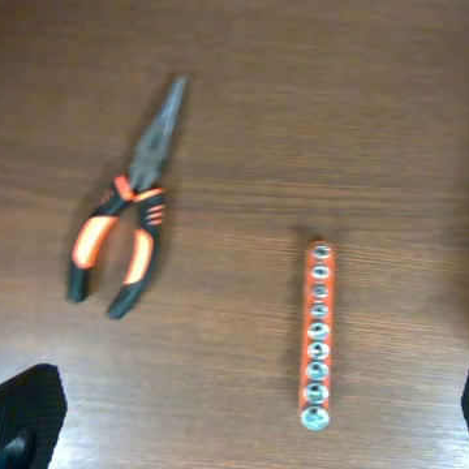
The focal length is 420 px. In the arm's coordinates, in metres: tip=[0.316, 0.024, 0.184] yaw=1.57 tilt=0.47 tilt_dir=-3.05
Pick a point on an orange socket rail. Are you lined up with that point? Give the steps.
Orange socket rail: pixel (319, 279)
Where the gripper would land: (278, 287)
Offset right in the image ≈ 0.027 m
Offset up in the image ≈ 0.008 m
Image right, in the arm's axes = (cos(yaw), sin(yaw)) = (cos(1.57), sin(1.57)) = (0.001, 1.000)
Image up, in the arm's axes = (-sin(yaw), cos(yaw)) = (-1.000, 0.001)
Move = offset right · image right + offset up · image up = 0.027 · (0.001, 1.000) + 0.008 · (-1.000, 0.001) = (-0.008, 0.027) m
New position = tip + move = (0.316, 0.024) + (-0.008, 0.027) = (0.308, 0.051) m
Length of the move = √((-0.008)² + 0.027²) = 0.028 m
Lined up (within 0.02 m)? 0.028 ≥ 0.02, so no
